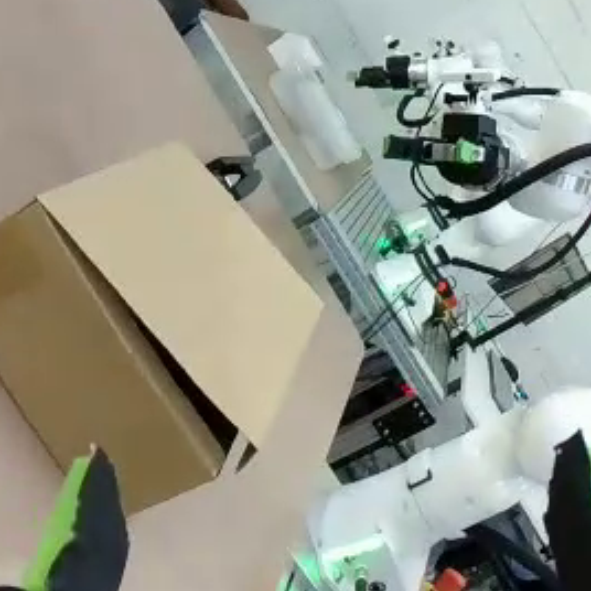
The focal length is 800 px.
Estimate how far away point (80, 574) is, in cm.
12.0
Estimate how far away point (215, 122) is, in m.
1.022
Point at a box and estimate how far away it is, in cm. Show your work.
Location: (131, 305)
Edges: (56, 190), (231, 442)
Size in the image = sqrt((231 - 56)^2 + (442 - 190)^2) = 307 px
True size: about 17.1 cm
Depth = focal length * true size / size in the image = 800 * 17.1 / 307 = 44.6 cm
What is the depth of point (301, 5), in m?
3.329
